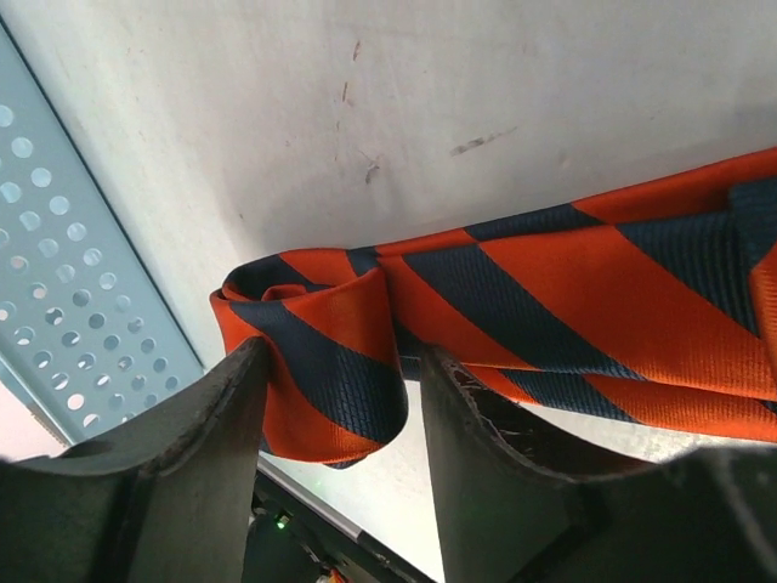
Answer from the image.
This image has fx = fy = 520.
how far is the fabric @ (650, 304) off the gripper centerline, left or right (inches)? 2.2 right
